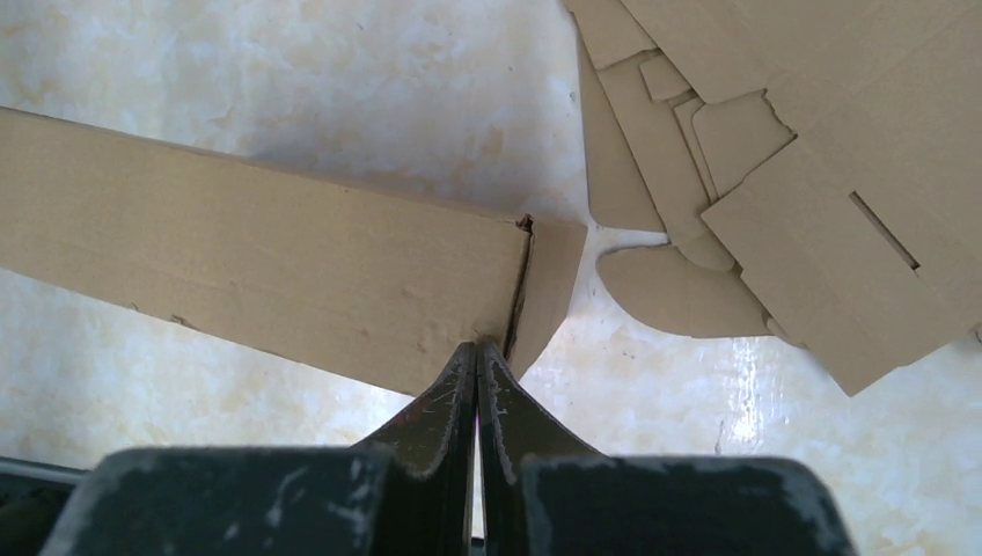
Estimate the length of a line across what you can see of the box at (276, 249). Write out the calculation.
True span: about 6.0 cm
Edges: (257, 348), (292, 173)
Span in pixels = sqrt((292 - 257)^2 + (348 - 173)^2) = 178 px
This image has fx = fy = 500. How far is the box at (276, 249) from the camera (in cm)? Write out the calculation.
Distance from the camera = focal length * true span / span in pixels = 500 * 6.0 / 178 = 16.9 cm
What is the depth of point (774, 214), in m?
0.270
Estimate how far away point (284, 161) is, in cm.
37.0
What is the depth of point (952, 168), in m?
0.247
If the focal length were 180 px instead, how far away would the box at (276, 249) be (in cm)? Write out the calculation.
Distance from the camera = focal length * true span / span in pixels = 180 * 6.0 / 178 = 6.1 cm
